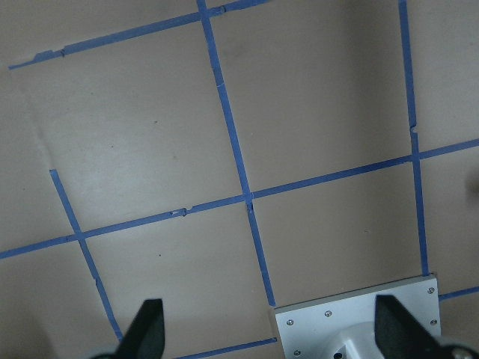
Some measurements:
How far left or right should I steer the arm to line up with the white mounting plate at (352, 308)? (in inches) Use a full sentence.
In the left-right direction, the white mounting plate at (352, 308) is displaced from the claw by 6 in right.
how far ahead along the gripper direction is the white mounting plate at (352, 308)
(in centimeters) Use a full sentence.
Along the gripper's pointing direction, the white mounting plate at (352, 308) lies ahead of the fingertips by 36 cm.
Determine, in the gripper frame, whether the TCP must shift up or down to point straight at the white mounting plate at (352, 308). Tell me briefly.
Go down.
